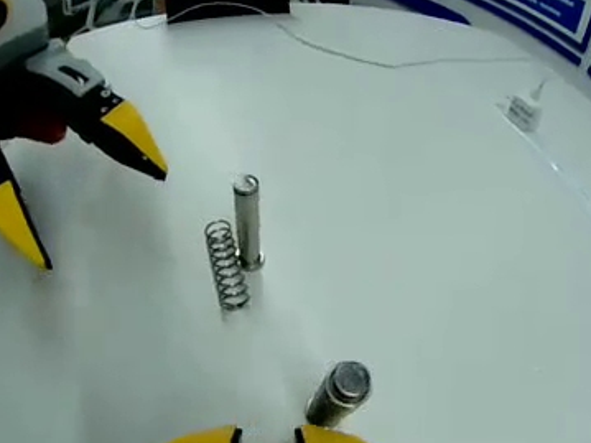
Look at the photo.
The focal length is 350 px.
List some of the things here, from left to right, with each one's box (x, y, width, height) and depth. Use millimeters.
- metal spring: [204, 219, 46, 92]; 185 mm
- metal cylinder: [232, 175, 31, 95]; 146 mm
- metal cylinder: [306, 361, 66, 66]; 100 mm
- white plastic bottle: [505, 79, 40, 54]; 299 mm

